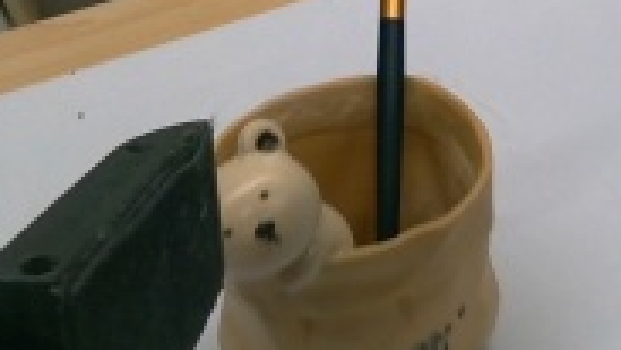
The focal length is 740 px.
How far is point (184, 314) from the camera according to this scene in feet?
0.30

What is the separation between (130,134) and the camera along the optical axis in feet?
1.11

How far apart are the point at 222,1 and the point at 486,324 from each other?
29.0 cm

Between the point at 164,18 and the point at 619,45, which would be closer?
the point at 619,45

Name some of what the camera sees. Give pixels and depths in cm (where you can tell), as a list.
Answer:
- tan sack-shaped pot [361,287]: 17.6 cm
- brush [388,52]

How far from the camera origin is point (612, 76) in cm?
31.6

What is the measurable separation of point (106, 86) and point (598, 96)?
22.9 centimetres

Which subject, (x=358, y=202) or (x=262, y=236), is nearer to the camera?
(x=262, y=236)

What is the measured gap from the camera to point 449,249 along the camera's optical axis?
0.18 metres

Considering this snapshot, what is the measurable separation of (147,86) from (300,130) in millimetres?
164

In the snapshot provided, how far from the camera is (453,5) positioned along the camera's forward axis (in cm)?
37.4

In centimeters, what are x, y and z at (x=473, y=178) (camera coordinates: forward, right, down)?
(20.0, 4.5, 0.1)

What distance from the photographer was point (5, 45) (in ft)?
1.44

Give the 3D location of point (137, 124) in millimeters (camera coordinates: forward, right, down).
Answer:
(343, -76, -24)

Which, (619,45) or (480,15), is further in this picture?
(480,15)

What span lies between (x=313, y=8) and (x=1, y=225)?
0.18 metres

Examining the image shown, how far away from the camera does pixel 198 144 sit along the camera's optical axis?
96 mm

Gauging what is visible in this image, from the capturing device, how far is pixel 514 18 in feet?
1.18
